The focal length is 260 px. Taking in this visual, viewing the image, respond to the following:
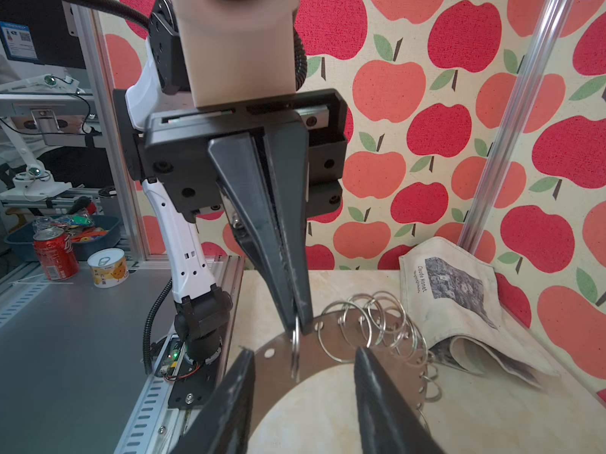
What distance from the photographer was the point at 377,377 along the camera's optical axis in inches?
3.06

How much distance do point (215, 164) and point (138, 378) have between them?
52.5 centimetres

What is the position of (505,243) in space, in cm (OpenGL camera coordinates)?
(57.6, -4.1, -72.5)

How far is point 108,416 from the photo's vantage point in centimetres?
41.6

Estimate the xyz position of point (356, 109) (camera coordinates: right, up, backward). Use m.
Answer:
(0.137, 0.282, -0.641)

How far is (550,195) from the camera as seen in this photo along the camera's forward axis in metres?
0.609

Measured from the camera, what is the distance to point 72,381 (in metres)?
0.456

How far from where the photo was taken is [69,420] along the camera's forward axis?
0.409 metres

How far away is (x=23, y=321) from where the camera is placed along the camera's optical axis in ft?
1.804

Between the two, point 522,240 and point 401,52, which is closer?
point 401,52

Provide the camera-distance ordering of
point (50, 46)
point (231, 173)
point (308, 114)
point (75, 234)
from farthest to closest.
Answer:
point (75, 234) > point (50, 46) > point (308, 114) > point (231, 173)

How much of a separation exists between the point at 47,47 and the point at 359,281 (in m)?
0.984

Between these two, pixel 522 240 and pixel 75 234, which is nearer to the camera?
pixel 522 240

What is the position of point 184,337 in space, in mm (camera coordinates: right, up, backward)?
(-199, -174, -438)

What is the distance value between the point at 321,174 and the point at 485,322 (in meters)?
0.596

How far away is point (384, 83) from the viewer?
61.8 cm

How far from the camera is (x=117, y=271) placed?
0.649 meters

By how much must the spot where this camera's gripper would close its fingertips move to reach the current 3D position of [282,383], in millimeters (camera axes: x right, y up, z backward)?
(-8, -14, -11)

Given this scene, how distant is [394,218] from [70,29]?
0.987m

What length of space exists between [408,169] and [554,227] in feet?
1.166

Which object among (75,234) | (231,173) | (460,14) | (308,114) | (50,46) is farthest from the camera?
(75,234)

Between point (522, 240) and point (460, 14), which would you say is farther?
point (522, 240)

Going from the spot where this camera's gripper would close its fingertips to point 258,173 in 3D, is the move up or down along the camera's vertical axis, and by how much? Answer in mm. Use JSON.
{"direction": "up", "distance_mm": 68}

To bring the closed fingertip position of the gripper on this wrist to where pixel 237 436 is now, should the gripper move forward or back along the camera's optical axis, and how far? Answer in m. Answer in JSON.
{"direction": "back", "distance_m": 0.021}

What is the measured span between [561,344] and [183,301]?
0.812 meters

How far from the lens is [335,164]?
15.3 cm

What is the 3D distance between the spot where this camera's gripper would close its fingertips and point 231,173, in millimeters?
74
